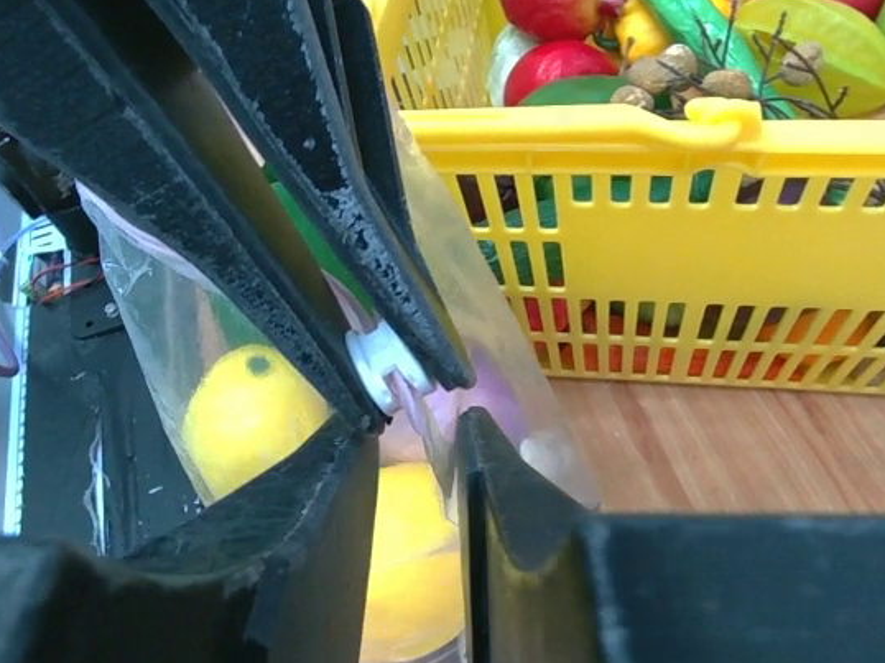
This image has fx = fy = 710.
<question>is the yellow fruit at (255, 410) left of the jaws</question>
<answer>yes</answer>
